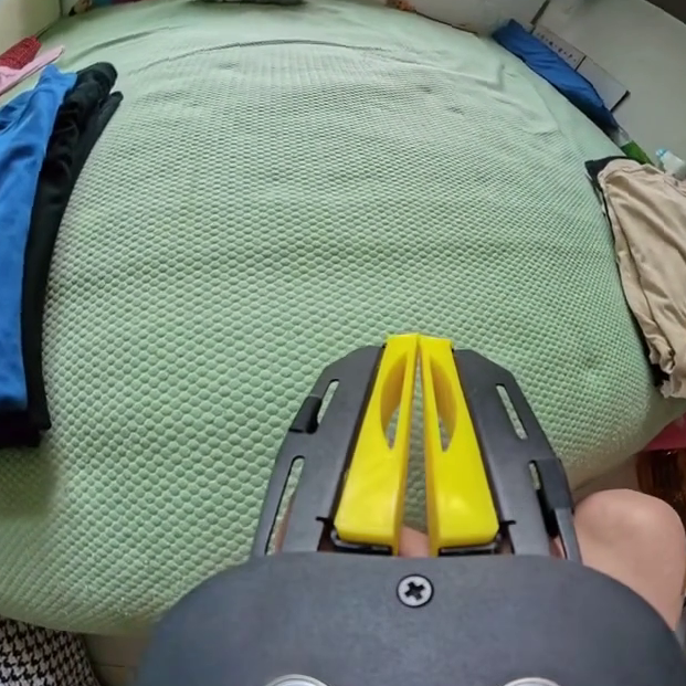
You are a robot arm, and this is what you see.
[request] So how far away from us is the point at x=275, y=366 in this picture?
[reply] 202 millimeters
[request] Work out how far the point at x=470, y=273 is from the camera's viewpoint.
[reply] 260 millimeters
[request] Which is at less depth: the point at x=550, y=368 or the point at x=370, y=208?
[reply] The point at x=550, y=368
